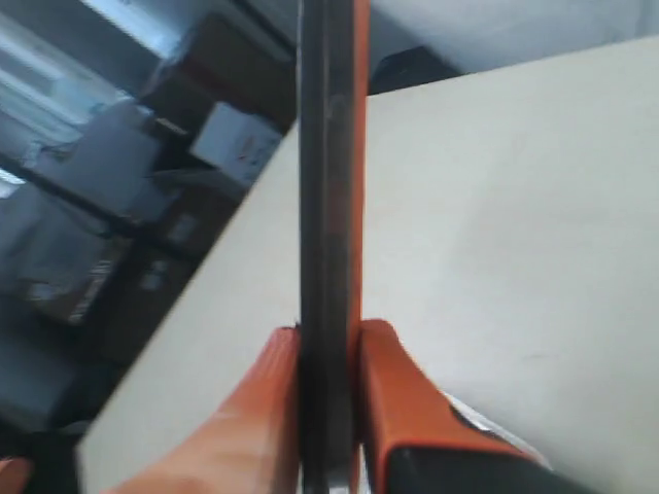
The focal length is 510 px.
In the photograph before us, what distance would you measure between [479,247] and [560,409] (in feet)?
0.516

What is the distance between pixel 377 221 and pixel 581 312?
0.274 m

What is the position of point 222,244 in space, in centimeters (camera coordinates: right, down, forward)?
(-19.4, 3.5, 93.7)

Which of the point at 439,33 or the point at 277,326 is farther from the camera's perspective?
the point at 439,33

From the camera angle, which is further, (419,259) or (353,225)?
(419,259)

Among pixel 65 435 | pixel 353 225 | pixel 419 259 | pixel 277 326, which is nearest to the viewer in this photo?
pixel 353 225

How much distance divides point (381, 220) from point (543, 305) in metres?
0.241

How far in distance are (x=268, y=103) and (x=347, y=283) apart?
5.937 feet

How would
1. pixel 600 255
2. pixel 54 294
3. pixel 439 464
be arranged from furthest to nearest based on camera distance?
pixel 54 294, pixel 600 255, pixel 439 464

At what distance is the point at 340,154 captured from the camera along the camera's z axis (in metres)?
0.090

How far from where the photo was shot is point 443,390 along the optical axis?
0.393 meters

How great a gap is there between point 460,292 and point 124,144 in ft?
6.233

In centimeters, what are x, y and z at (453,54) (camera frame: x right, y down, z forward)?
(17.7, -24.3, 72.2)

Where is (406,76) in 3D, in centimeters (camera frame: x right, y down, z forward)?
(14.0, -26.8, 91.6)

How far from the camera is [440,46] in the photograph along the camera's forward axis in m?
0.726

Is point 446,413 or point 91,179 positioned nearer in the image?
point 446,413

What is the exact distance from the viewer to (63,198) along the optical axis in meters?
1.654

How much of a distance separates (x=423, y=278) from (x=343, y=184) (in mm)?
399

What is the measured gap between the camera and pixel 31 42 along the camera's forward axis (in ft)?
7.677

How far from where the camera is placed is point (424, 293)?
0.464 metres

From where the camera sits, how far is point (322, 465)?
0.330 ft

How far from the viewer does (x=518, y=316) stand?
14.91 inches

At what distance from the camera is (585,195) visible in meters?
0.392
